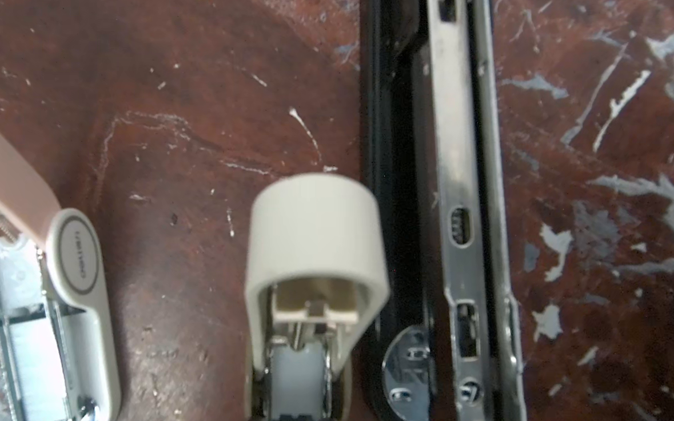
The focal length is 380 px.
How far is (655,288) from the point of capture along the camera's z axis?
0.464ft

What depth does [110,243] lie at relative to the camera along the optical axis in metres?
0.114

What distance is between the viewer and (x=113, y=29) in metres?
0.118

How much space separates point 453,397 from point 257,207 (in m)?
0.065

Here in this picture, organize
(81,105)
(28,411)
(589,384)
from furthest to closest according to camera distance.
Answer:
(589,384)
(81,105)
(28,411)

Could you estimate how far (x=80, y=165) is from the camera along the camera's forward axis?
11.4 centimetres

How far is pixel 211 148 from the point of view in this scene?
0.397 ft

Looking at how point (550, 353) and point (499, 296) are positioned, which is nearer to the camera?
point (499, 296)

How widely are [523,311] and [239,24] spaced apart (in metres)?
0.127

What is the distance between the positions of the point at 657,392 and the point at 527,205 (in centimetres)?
6.9

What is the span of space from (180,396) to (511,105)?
0.456 feet

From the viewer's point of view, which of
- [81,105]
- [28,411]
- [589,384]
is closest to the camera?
[28,411]

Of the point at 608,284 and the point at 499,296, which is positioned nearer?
the point at 499,296

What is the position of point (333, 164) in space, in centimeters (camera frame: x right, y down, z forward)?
(-0.2, -1.4, 12.7)

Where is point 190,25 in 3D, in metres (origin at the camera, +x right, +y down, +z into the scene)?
(-0.049, -0.057, 0.122)

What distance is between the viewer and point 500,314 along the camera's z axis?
0.324ft

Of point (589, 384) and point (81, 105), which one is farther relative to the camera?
point (589, 384)

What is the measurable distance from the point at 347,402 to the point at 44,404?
8.3 cm

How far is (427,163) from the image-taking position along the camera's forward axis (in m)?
0.103

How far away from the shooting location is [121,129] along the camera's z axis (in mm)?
117

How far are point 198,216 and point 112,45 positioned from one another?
60 mm

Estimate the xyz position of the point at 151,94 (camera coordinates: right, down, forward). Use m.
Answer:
(-0.061, -0.035, 0.119)

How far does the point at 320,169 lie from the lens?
0.414 feet
